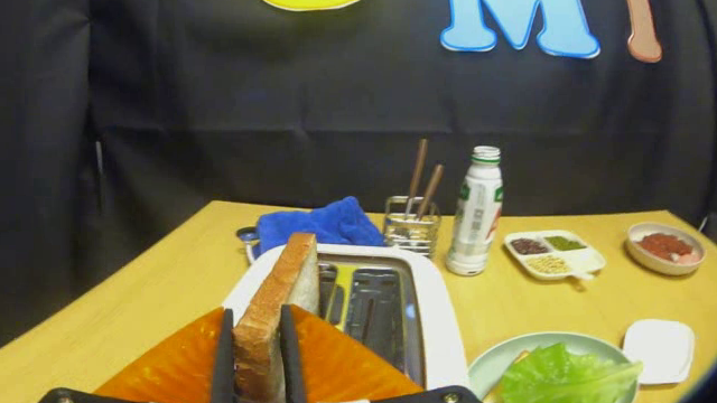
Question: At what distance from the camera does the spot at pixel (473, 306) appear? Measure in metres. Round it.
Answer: 0.45 metres

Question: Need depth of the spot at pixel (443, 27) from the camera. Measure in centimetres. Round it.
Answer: 63 centimetres

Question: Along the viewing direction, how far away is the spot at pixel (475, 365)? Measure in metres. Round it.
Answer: 0.32 metres

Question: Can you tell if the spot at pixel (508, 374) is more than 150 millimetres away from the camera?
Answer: yep

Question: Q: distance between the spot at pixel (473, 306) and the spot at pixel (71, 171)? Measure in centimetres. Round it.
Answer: 90 centimetres

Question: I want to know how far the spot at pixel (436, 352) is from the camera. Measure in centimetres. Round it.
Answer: 15 centimetres

